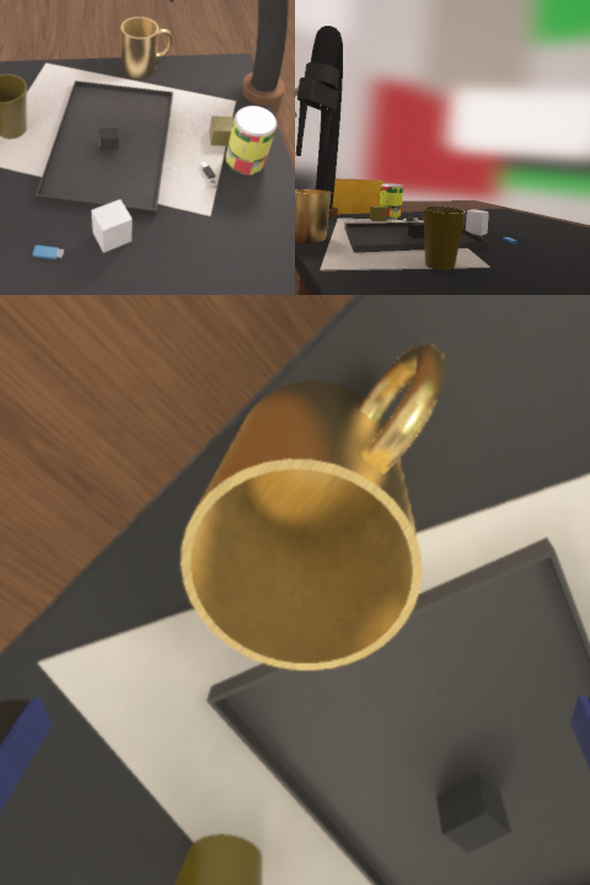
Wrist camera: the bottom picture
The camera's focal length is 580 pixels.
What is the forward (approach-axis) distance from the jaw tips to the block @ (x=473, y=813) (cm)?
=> 14.6 centimetres
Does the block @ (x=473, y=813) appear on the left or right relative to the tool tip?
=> Right
